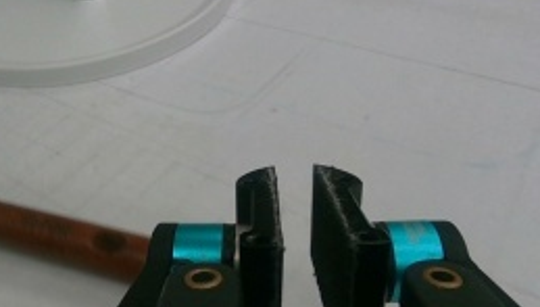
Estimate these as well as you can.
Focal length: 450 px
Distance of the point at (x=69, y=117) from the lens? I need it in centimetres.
24.3cm
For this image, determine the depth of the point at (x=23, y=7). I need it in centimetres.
32.8cm
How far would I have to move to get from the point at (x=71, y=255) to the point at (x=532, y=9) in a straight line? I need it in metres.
0.307m
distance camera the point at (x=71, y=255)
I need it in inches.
6.2in
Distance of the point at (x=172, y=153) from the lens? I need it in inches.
8.5in
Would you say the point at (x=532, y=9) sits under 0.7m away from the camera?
yes
